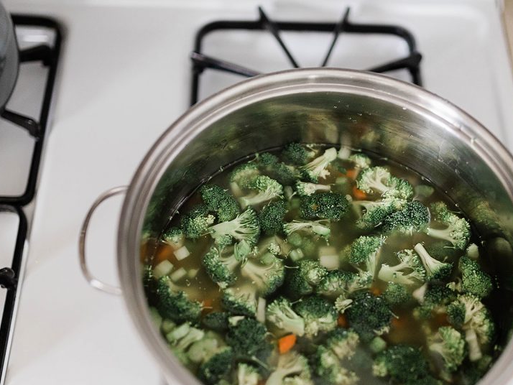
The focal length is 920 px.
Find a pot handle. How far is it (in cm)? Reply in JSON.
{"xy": [82, 243], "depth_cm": 59.9}
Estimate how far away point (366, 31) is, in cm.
79.8
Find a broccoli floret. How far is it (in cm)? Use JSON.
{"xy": [473, 324], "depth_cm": 65.8}
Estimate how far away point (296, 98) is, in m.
0.669
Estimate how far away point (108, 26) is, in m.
0.796
